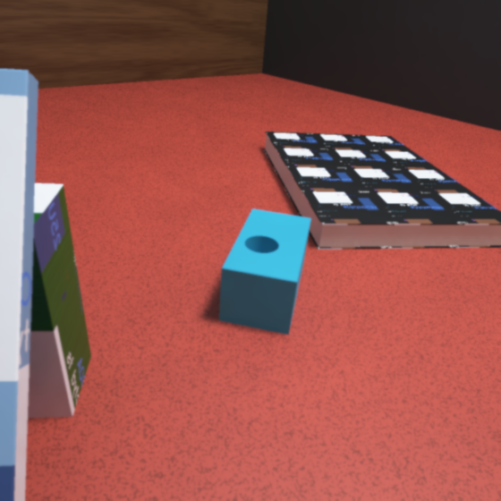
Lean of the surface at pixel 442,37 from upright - 0°
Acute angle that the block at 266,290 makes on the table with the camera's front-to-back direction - 10°
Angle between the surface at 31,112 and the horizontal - 90°
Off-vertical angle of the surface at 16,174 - 33°
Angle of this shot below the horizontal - 31°
